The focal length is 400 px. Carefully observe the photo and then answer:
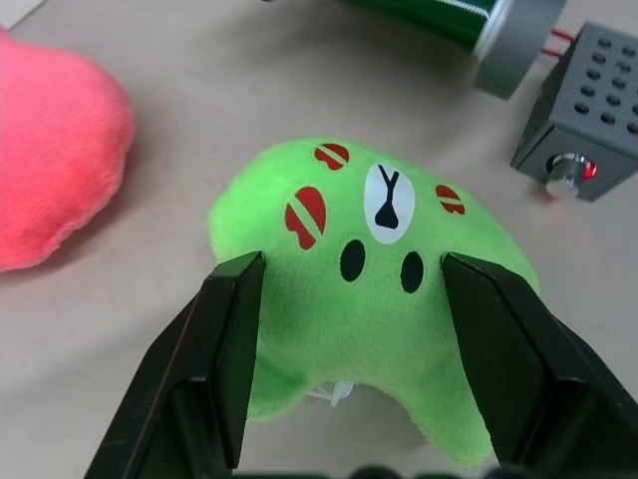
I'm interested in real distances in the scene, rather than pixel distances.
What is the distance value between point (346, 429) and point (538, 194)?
0.116 metres

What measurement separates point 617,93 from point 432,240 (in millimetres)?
100

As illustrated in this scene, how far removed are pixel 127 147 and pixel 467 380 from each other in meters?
0.137

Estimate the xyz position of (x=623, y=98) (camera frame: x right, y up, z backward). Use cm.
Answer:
(10.9, 5.1, -13.8)

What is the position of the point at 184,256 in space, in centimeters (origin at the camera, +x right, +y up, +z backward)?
(-4.8, -0.6, -14.2)

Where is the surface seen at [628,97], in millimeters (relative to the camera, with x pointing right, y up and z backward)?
(111, 52, -138)

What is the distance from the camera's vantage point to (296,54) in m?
0.183

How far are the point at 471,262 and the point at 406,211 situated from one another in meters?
0.022

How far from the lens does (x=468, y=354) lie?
0.304 feet

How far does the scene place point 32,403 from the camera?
12.2 centimetres

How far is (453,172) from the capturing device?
159 millimetres

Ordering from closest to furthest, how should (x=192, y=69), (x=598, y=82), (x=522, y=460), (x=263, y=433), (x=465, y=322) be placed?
(x=522, y=460) → (x=465, y=322) → (x=263, y=433) → (x=598, y=82) → (x=192, y=69)

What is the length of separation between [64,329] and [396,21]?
152 mm

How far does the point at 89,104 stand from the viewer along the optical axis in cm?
13.1

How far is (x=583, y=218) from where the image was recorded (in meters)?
0.152

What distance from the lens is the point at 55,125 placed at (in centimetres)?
12.3

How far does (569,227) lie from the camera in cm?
15.0

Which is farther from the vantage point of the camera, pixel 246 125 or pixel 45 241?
pixel 246 125

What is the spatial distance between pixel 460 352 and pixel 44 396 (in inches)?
5.00

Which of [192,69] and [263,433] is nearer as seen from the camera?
[263,433]

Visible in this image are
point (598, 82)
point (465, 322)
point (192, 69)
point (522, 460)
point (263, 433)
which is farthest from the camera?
point (192, 69)

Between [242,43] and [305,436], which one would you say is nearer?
[305,436]

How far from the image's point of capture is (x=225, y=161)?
15.9 cm
